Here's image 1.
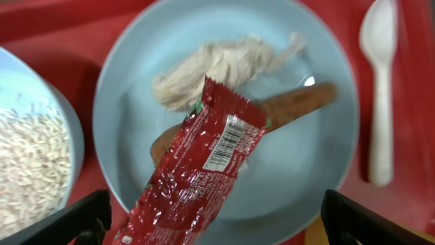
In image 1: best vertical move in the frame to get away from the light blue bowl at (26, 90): down
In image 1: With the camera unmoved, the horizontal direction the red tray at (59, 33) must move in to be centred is right.
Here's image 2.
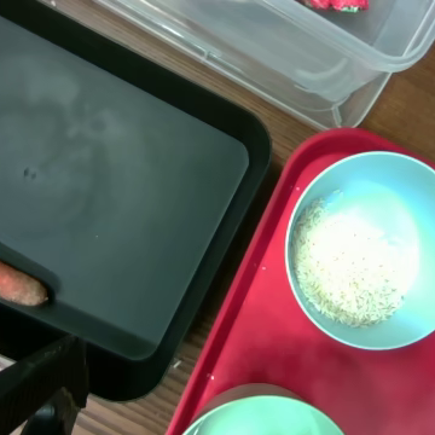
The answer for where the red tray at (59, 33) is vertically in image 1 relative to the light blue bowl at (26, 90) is up.
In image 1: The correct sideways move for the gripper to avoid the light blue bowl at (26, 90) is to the right.
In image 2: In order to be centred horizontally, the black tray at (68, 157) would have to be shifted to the right.
